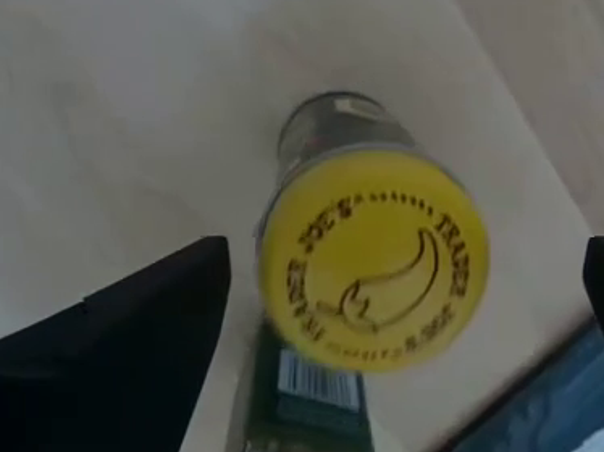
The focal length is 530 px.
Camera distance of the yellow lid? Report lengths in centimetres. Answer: 10.4
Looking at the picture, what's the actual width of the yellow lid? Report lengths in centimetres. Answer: 4.6
